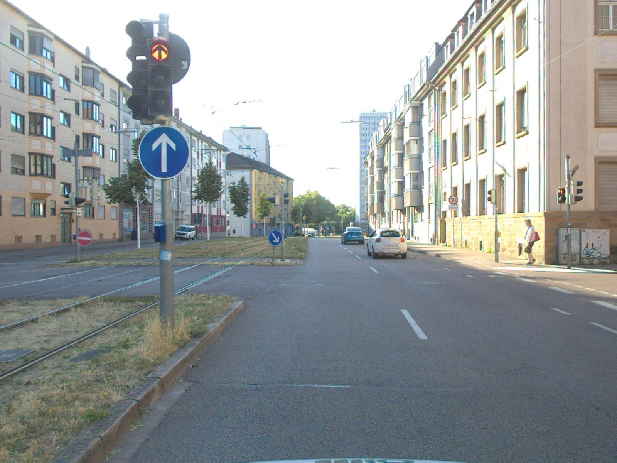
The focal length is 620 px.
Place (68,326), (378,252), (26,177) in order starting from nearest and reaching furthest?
1. (68,326)
2. (378,252)
3. (26,177)

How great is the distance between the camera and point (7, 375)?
6.21m

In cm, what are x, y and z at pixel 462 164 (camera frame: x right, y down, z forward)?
(962, -394, 3842)

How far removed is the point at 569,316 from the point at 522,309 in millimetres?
1080

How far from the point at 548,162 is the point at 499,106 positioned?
24.2 feet

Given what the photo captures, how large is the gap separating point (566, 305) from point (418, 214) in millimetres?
43204

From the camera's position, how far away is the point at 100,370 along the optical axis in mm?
6386

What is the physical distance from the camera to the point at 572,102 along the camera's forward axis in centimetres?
2475

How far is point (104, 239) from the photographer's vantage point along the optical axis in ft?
198

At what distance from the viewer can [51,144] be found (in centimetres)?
4699

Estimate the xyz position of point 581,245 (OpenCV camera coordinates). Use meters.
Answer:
(10.90, 0.54, 24.45)

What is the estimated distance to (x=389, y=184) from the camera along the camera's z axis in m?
74.2

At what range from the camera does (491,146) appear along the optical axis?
3205cm

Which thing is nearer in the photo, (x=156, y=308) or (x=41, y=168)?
(x=156, y=308)

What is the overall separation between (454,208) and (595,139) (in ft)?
47.7

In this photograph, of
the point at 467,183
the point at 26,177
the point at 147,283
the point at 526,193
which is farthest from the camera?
the point at 26,177

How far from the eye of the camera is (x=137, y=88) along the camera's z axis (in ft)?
23.6

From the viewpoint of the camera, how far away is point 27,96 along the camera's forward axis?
4517 cm

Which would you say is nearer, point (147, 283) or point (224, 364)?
point (224, 364)

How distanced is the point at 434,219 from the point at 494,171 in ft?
47.7

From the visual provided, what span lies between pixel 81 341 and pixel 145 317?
1.85m

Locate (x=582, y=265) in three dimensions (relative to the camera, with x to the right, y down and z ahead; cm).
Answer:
(1055, 124, 2359)

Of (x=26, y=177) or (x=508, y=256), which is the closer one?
(x=508, y=256)
